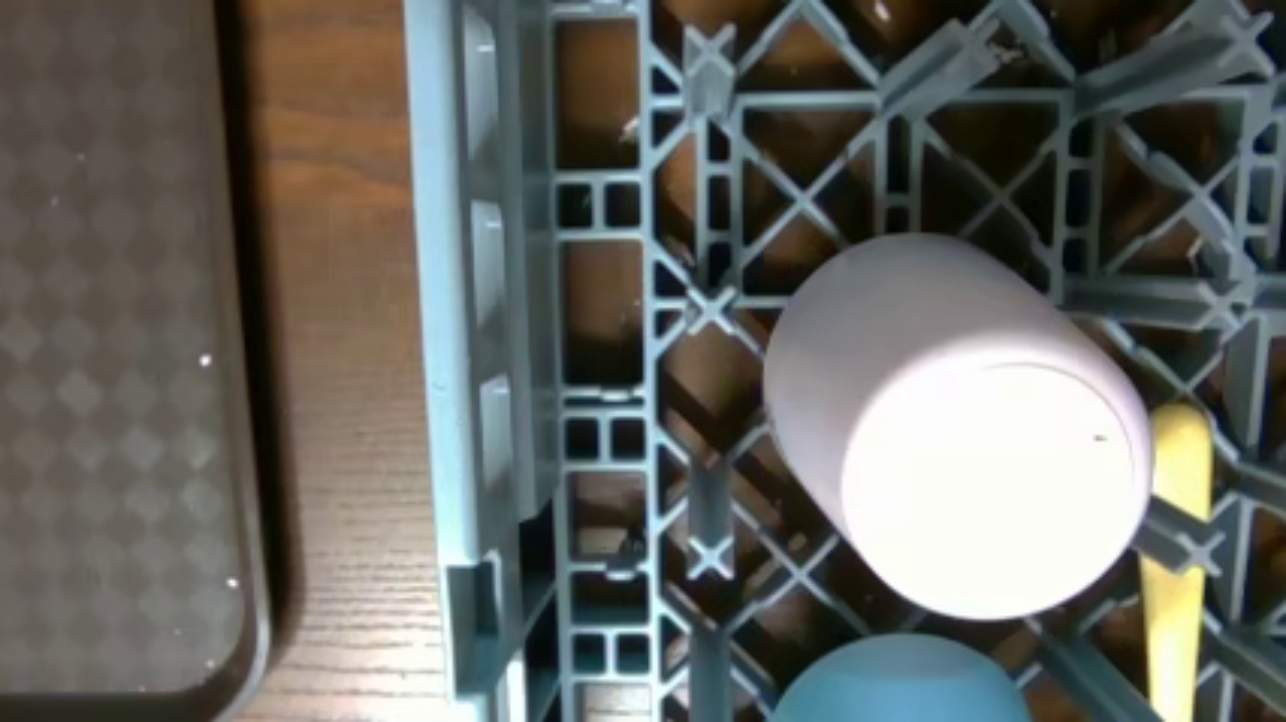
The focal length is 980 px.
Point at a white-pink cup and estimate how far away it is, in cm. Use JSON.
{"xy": [958, 418], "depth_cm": 17.4}
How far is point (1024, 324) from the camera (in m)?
0.175
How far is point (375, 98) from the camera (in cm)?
28.7
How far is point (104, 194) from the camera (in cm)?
29.4
